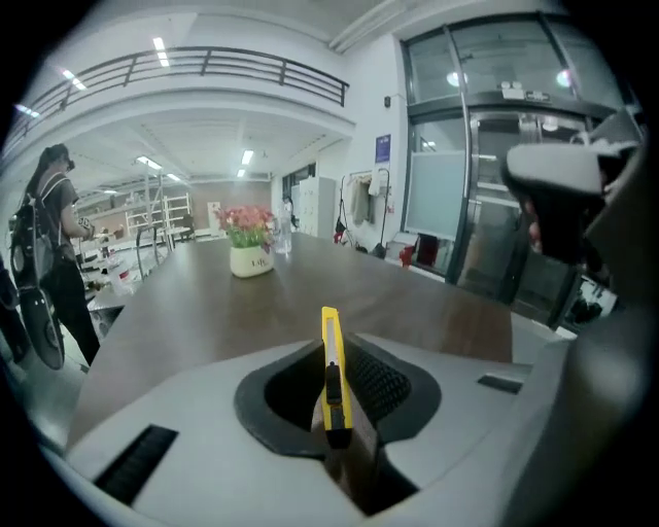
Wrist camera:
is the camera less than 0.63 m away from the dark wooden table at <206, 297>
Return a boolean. True
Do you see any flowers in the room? Yes, there are.
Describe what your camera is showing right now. A yellow and black tool is in the gripper in front of a dark table with a potted bunch of flowers, in a bright indoor space with a railed balcony and a person standing to the left.
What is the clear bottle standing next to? The pot of pink flowers.
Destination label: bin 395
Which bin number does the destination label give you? The destination label gives bin 395.
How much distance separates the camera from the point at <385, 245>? The depth is 2.3 m.
